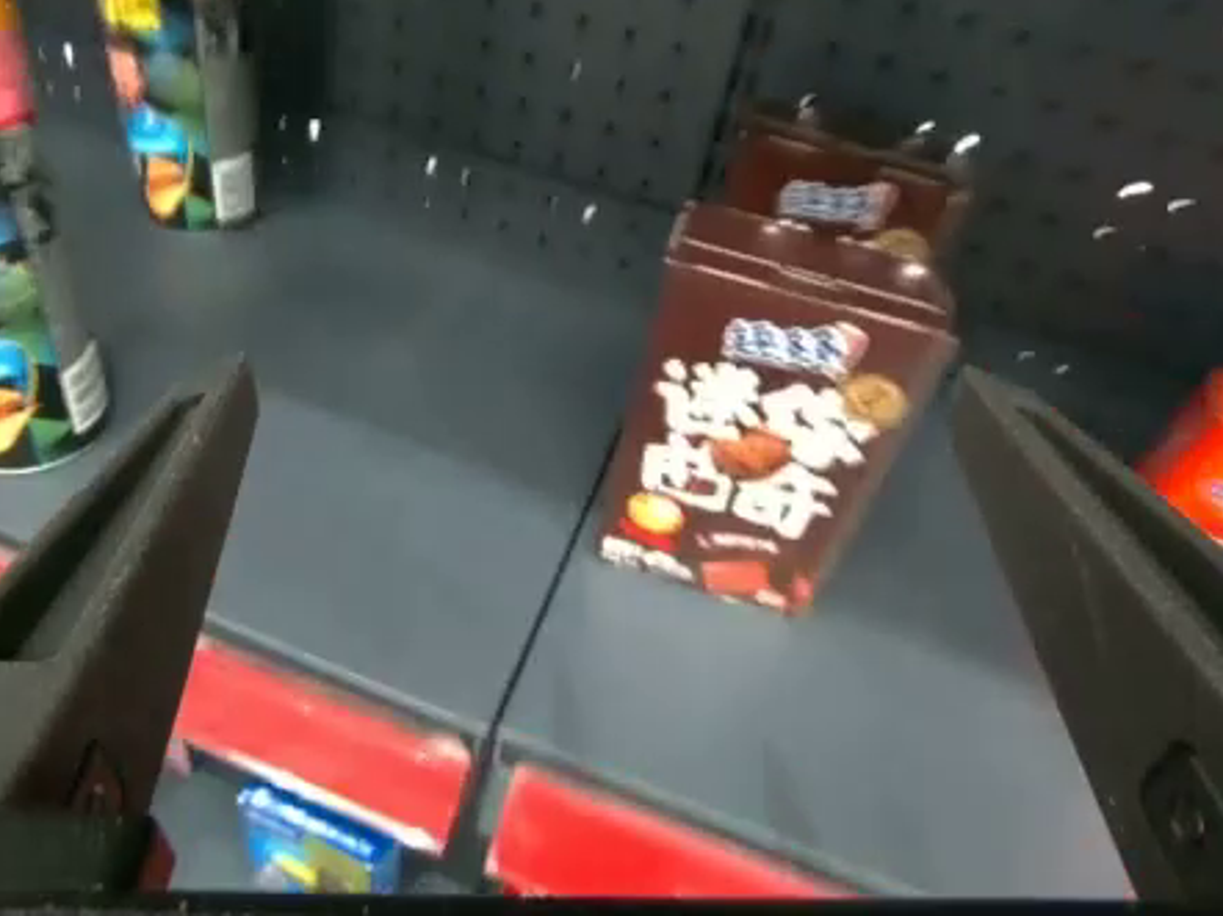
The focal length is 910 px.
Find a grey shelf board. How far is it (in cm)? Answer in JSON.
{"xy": [441, 358], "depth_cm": 43.6}
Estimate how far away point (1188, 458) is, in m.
0.345
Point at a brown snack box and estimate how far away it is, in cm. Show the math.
Location: (803, 325)
Edge pixels: (641, 378), (897, 448)
Size in the image = sqrt((897 - 641)**2 + (448 - 378)**2) = 265 px
Physical size ~ 8.4 cm
Depth = focal length * physical size / size in the image = 910 * 8.4 / 265 = 28.8 cm
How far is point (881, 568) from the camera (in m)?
0.379
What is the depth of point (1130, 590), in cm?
8.7
